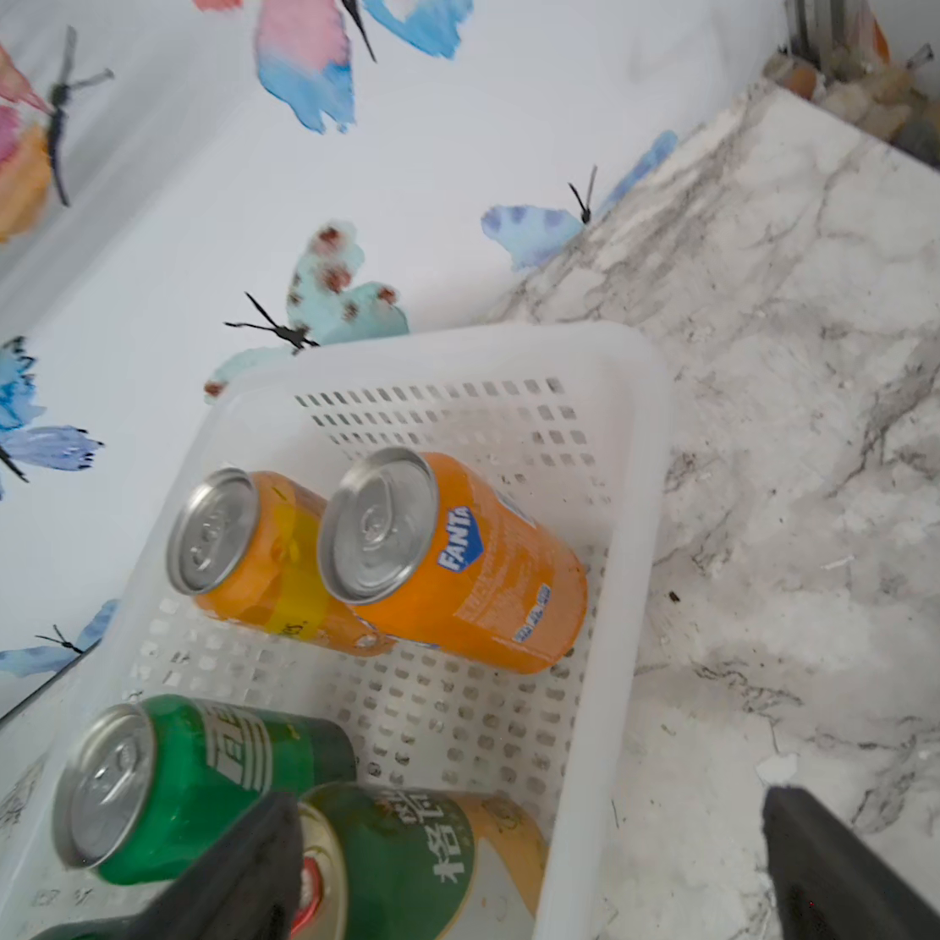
Which is nearer the left edge of the frame, the bright green can at <173, 763> or the orange can at <443, 565>? -> the bright green can
In the camera image, does the bright green can at <173, 763> fail to be on the gripper's right? -> yes
Moving your eyes downward from the top of the picture, which do you hit first: the orange can at <443, 565> or the bright green can at <173, 763>? -> the orange can
